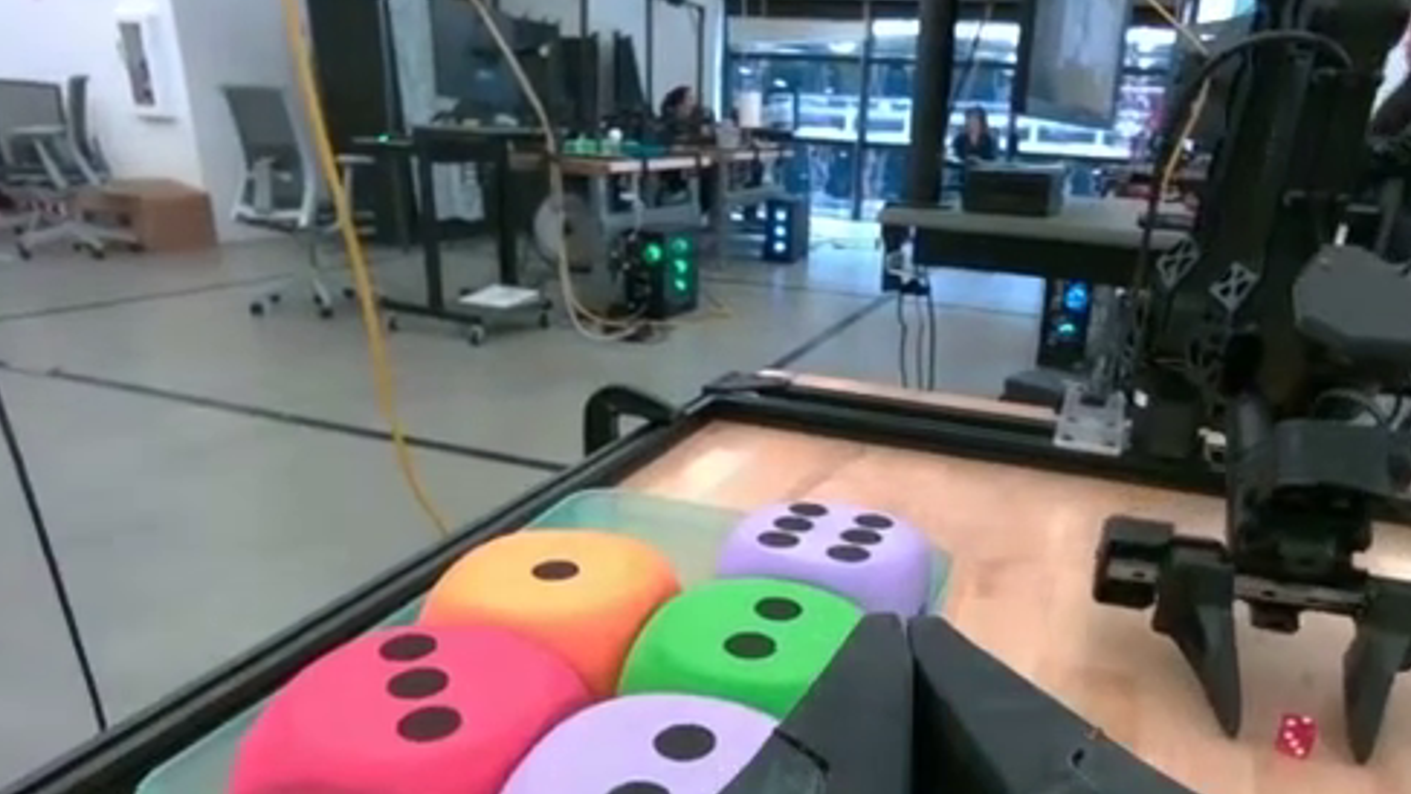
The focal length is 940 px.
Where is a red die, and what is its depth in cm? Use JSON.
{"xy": [386, 746], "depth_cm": 25.0}
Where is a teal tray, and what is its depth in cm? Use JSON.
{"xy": [682, 528], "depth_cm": 43.7}
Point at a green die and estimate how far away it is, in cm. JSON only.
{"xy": [740, 644], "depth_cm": 30.4}
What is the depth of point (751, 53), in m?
5.561
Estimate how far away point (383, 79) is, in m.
4.748
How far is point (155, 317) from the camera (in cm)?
453.4
